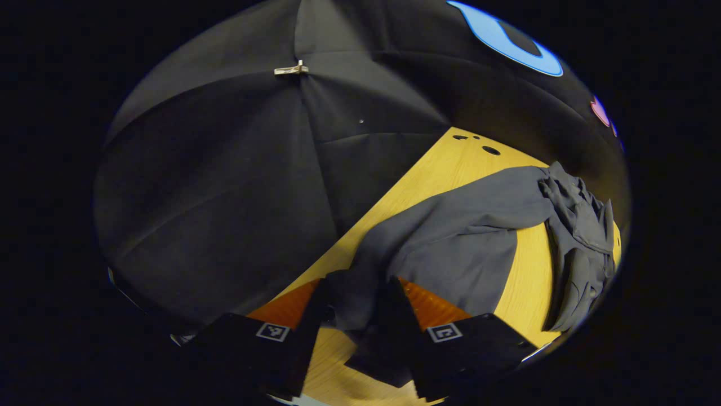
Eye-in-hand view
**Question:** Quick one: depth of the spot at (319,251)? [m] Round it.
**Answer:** Its depth is about 0.71 m.

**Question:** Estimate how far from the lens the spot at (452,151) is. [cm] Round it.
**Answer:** 37 cm from the camera.

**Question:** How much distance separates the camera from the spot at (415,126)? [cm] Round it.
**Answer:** Depth: 53 cm.

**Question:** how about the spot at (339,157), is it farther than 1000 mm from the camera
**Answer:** No

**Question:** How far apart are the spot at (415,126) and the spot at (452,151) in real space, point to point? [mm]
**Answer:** Estimated: 232 mm.

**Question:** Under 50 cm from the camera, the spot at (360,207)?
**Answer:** No

